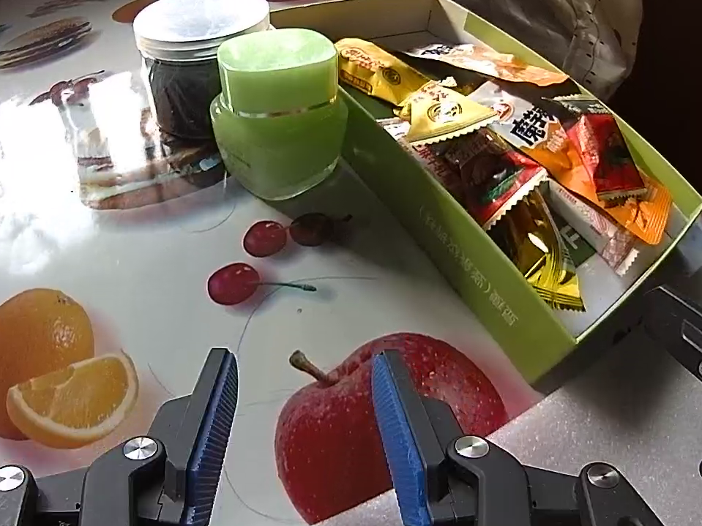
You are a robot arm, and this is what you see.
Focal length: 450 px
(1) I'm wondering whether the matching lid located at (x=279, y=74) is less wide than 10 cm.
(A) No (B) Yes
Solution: B
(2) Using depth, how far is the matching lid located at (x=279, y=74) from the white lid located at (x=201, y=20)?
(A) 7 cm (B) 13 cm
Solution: A
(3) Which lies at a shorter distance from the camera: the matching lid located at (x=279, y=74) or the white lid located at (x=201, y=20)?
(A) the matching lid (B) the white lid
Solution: A
